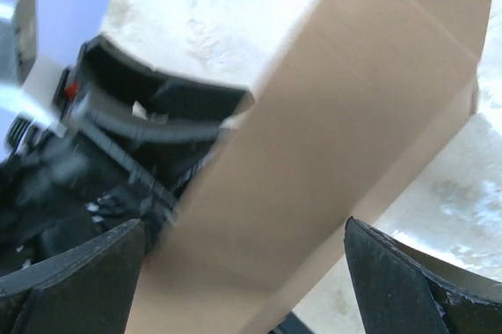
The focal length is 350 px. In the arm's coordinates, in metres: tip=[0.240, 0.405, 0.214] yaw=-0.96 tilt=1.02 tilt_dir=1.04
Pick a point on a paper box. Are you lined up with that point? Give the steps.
Paper box: at (368, 93)
Where the gripper would land, going straight down: (242, 226)
Error right in the picture ≈ 0.053 m
Error up in the picture ≈ 0.050 m
Picture right, in the arm's axes = (cos(yaw), sin(yaw)) = (cos(-0.96), sin(-0.96)) = (0.574, -0.819)
Picture up, in the arm's axes = (-sin(yaw), cos(yaw)) = (0.819, 0.574)
Move = error right × picture right + error up × picture up = 0.053 × (0.574, -0.819) + 0.050 × (0.819, 0.574) = (0.071, -0.015) m
Target = tip + move = (0.240, 0.405) + (0.071, -0.015) = (0.311, 0.390) m
Distance to move = √(0.071² + (-0.015)²) = 0.073 m
Lined up (within 0.02 m)? 0.073 ≥ 0.02, so no
